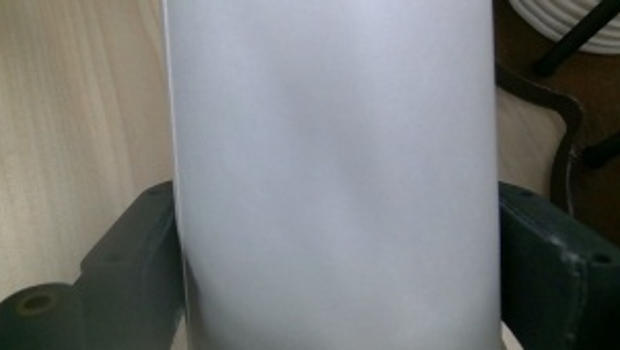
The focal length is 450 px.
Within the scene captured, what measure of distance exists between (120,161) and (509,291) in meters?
0.141

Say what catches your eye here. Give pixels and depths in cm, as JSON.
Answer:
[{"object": "cup", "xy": [336, 171], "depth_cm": 5.3}]

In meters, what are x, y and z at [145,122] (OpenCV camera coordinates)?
(-0.064, -0.020, 0.171)

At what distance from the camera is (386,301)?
0.055m

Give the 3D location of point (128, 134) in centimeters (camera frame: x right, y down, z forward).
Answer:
(-7.0, -1.5, 17.0)

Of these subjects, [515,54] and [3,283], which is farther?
[515,54]

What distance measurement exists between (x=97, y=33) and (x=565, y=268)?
0.611 ft

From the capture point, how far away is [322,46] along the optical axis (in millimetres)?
51

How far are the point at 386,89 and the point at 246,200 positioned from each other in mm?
22

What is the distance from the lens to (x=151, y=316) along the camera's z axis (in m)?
0.063

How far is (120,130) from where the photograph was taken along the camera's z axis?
170mm

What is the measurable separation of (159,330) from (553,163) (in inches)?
6.23

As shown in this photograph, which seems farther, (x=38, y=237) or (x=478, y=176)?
(x=38, y=237)

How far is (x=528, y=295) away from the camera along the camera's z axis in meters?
0.070

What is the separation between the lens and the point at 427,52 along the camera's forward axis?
5.4 cm

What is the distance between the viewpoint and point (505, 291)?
76 mm

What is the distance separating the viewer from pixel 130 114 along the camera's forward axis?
172 mm
